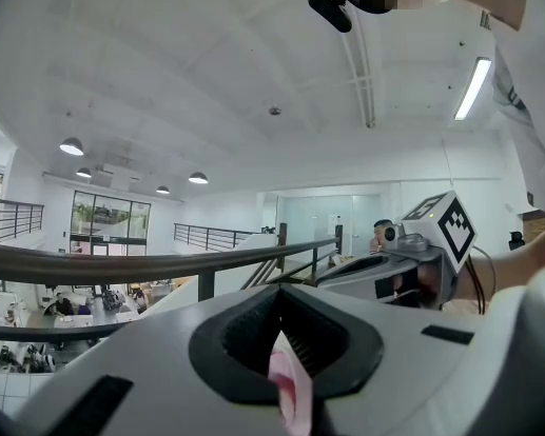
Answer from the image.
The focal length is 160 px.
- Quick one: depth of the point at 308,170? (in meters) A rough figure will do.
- 3.41 m
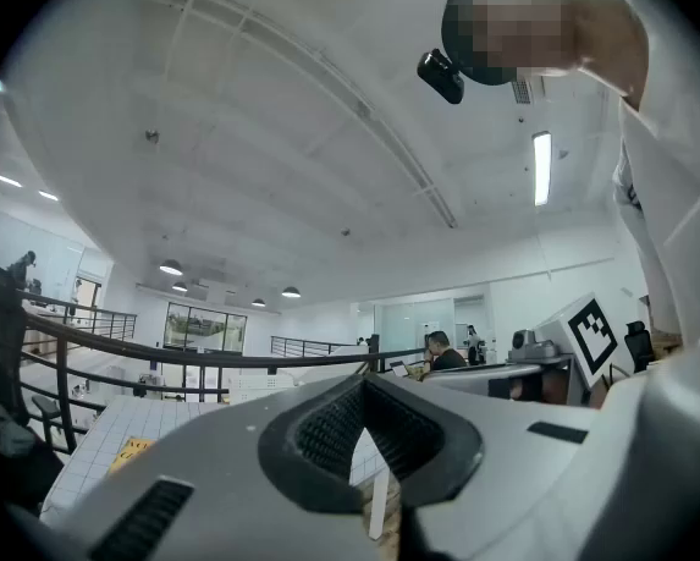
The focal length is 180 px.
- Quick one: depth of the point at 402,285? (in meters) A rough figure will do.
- 3.85 m
